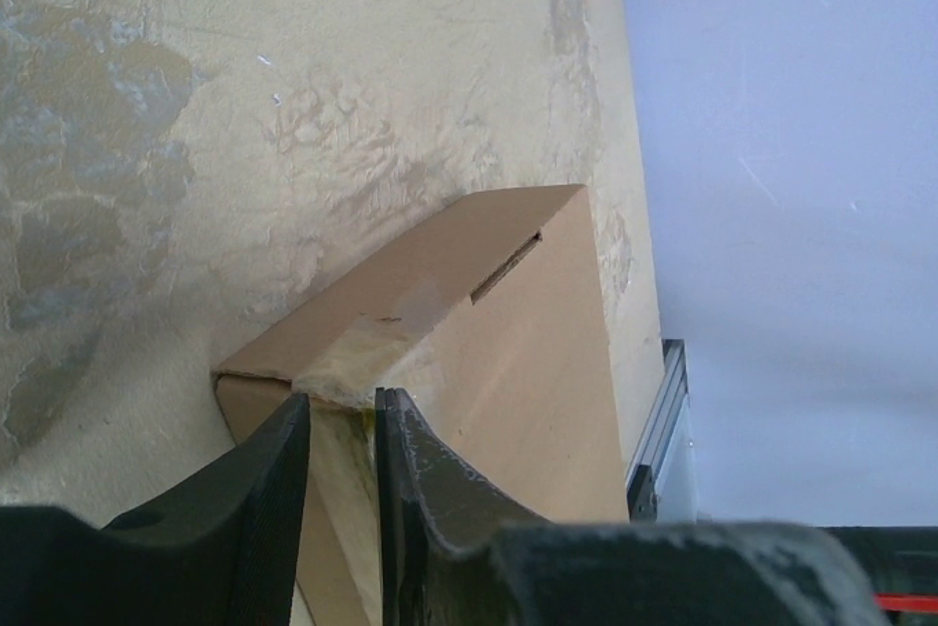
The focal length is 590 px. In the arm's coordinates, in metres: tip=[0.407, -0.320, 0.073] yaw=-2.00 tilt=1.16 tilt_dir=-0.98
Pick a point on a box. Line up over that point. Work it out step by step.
Box: at (459, 319)
Where the gripper would land: (241, 386)
Gap right in the picture ≈ 0.046 m
Gap up in the picture ≈ 0.021 m
Picture right, in the arm's axes = (cos(yaw), sin(yaw)) = (cos(-2.00), sin(-2.00)) = (-0.416, -0.909)
Picture up, in the arm's axes = (-sin(yaw), cos(yaw)) = (0.909, -0.416)
Move = gap right × picture right + gap up × picture up = 0.046 × (-0.416, -0.909) + 0.021 × (0.909, -0.416) = (0.000, -0.051) m
Goal = tip + move = (0.407, -0.320) + (0.000, -0.051) = (0.407, -0.371) m
Length of the move = √(0.000² + (-0.051)²) = 0.051 m
Lined up before moving (within 0.02 m)? 0.051 ≥ 0.02, so no
